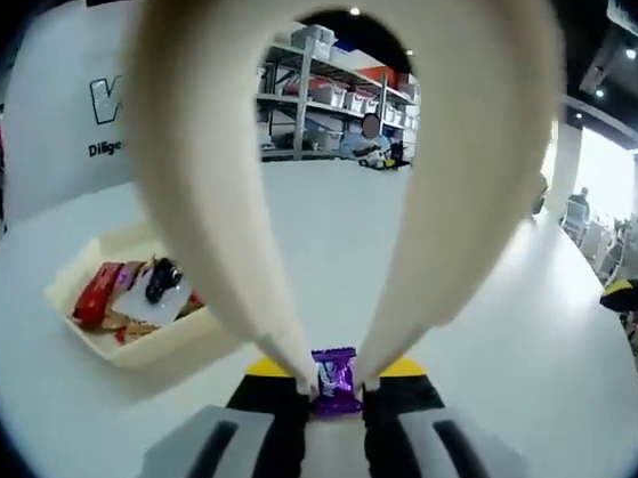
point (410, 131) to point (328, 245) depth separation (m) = 3.72
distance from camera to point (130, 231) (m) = 0.21
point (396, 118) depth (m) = 3.44
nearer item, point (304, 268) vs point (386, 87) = point (304, 268)
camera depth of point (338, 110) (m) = 2.53
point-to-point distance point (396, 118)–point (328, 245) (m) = 3.94
